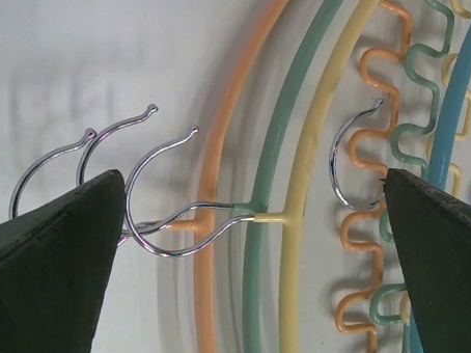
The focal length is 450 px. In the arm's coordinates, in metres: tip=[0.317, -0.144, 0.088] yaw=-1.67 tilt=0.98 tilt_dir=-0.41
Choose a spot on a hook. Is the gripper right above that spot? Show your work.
Hook: pixel (378, 103)
Spot straight below the gripper: (190, 166)
Offset right in the image ≈ 0.112 m
Offset up in the image ≈ 0.033 m
Image right, in the arm's axes = (cos(yaw), sin(yaw)) = (cos(-1.67), sin(-1.67)) = (-0.099, -0.995)
Image up, in the arm's axes = (-sin(yaw), cos(yaw)) = (0.995, -0.099)
Move = offset right × image right + offset up × image up = 0.112 × (-0.099, -0.995) + 0.033 × (0.995, -0.099) = (0.022, -0.115) m
Goal = tip + move = (0.317, -0.144) + (0.022, -0.115) = (0.339, -0.259) m
Length of the move = √(0.022² + (-0.115)²) = 0.117 m
Lined up (within 0.02 m)? 0.117 ≥ 0.02, so no
